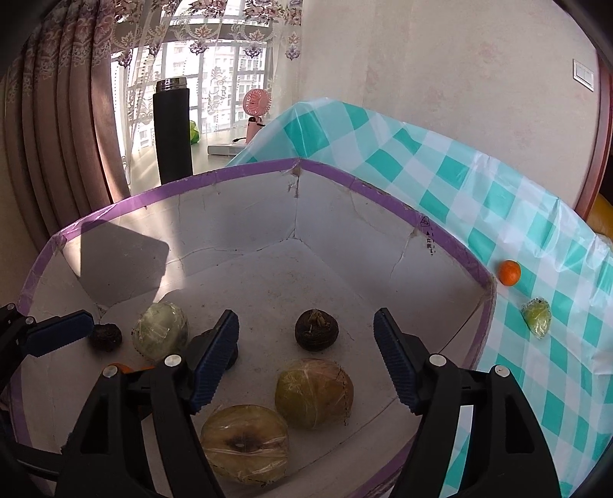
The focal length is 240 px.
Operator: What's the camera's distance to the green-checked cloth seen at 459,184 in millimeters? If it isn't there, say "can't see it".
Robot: 381 mm
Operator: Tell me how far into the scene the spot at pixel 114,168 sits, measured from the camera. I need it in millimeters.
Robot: 447 mm
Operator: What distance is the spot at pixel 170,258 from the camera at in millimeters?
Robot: 239 mm
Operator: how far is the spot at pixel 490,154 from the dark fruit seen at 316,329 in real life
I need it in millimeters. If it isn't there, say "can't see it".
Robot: 839 mm
